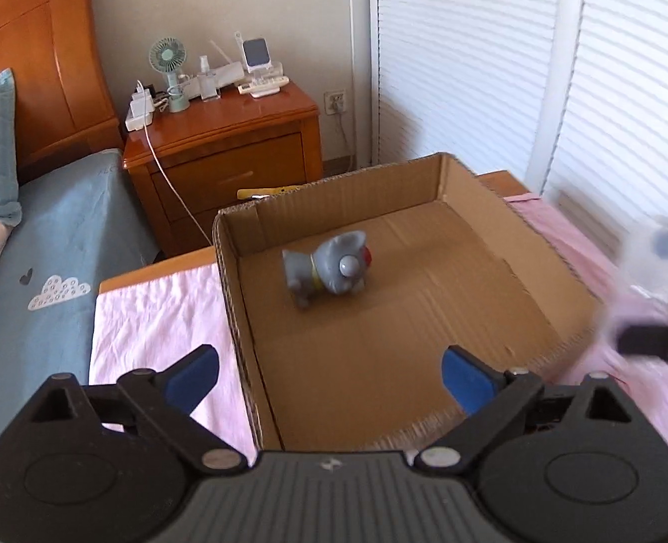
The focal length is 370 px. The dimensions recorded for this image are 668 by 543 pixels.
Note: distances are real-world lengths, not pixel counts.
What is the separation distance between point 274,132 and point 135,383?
32.45 inches

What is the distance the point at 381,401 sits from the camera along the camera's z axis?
260mm

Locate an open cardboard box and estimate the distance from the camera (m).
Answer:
(525, 275), 0.307 m

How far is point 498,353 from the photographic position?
0.902 ft

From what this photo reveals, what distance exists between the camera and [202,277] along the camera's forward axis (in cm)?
37.0

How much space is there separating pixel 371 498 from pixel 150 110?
100.6 centimetres

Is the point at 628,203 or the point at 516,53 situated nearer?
the point at 628,203

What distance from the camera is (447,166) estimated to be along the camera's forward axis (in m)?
0.384

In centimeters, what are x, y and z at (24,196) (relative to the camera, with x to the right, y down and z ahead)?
(-79.2, -18.5, 69.4)

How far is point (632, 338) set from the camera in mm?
117

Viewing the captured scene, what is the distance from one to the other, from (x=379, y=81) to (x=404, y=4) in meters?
0.332

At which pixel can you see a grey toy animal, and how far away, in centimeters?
(328, 268), 29.6 centimeters

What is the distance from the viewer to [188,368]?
0.377 ft

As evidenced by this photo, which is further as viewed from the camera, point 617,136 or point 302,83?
point 302,83

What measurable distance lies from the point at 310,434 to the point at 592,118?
0.607m

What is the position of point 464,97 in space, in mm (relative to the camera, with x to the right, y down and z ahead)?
(322, -425, 804)

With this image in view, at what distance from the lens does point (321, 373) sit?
0.280m

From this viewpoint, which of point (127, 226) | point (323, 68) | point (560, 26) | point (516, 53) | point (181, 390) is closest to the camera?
point (181, 390)

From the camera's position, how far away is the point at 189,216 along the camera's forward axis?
2.888 ft
